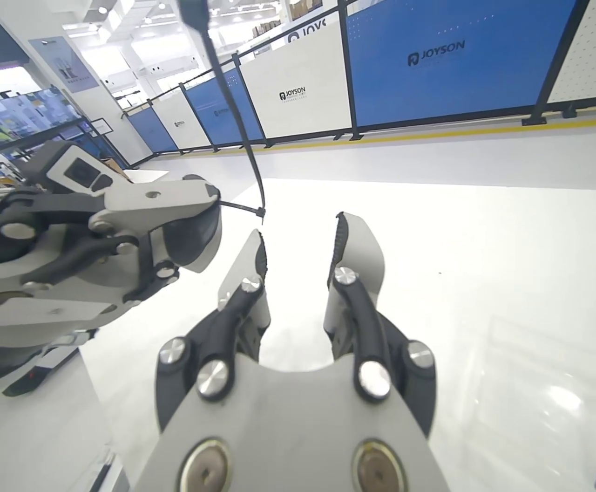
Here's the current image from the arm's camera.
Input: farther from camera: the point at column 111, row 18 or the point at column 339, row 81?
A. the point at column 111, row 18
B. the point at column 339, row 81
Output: A. the point at column 111, row 18
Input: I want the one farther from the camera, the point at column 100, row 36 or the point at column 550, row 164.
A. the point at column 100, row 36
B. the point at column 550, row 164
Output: A. the point at column 100, row 36
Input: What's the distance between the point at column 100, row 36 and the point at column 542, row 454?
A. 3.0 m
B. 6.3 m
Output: B. 6.3 m
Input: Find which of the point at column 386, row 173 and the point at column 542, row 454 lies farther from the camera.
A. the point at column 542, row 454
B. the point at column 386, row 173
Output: B. the point at column 386, row 173
